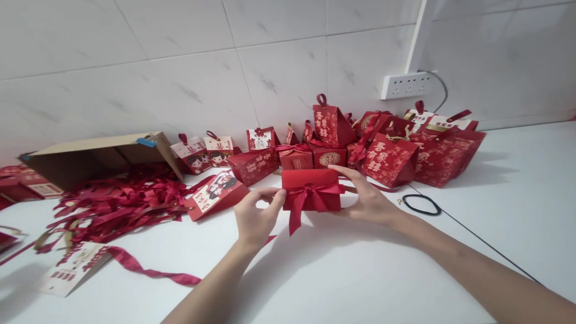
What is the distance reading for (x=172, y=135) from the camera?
58.6 cm

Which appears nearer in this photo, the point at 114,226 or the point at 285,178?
the point at 285,178

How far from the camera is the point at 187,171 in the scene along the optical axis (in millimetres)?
580

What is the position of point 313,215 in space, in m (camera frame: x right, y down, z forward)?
(0.054, 0.148, 0.361)

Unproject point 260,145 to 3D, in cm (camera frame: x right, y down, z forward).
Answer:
(-9.5, -7.5, 58.4)

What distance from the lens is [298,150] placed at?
0.490m

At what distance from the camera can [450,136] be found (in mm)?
357

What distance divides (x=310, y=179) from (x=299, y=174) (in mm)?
20

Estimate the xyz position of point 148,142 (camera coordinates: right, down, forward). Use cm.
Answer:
(-36.8, -6.9, 44.5)

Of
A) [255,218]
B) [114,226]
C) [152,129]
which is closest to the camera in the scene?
[255,218]

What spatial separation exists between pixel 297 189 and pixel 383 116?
1.093 feet

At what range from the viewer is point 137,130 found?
57.2cm

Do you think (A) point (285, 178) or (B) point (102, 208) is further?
(B) point (102, 208)

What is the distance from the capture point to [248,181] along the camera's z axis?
477 mm

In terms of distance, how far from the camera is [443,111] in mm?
598

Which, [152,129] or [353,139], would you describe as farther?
[152,129]

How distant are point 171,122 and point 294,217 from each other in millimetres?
577

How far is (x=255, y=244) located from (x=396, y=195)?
329mm

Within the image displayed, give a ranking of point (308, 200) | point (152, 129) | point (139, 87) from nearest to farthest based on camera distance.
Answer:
point (308, 200), point (139, 87), point (152, 129)

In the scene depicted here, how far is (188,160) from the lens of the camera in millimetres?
571

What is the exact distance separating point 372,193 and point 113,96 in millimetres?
755

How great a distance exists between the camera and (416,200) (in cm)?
36.6

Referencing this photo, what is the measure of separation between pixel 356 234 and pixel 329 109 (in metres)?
0.377
